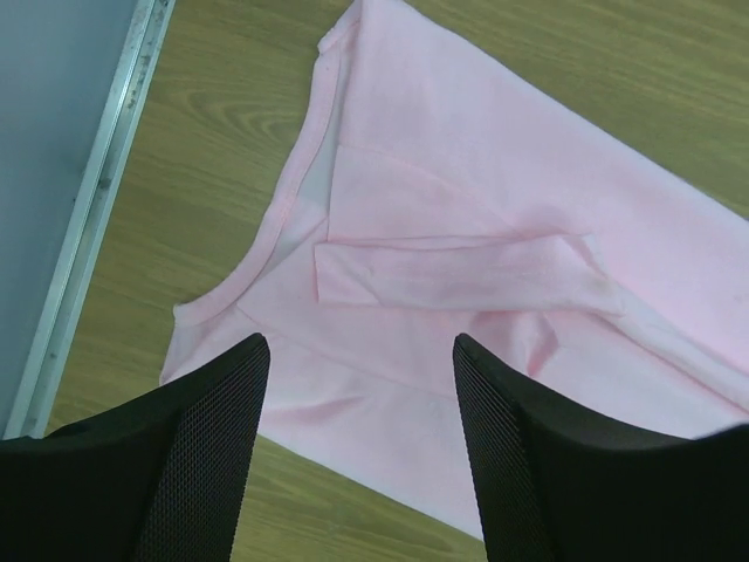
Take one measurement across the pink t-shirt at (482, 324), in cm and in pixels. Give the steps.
True span ≈ 25.4 cm
Edges: (389, 496), (592, 125)
Span in pixels = √((592 − 389)² + (496 − 125)²) = 423 px
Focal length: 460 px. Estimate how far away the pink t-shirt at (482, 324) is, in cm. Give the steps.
Distance = focal length × true span ÷ span in pixels = 460 × 25.4 ÷ 423 = 27.6 cm
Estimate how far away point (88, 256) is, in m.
0.29
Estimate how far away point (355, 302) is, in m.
0.28
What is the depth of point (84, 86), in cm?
27.3
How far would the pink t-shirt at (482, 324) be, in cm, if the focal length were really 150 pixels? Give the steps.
Distance = focal length × true span ÷ span in pixels = 150 × 25.4 ÷ 423 = 9.0 cm
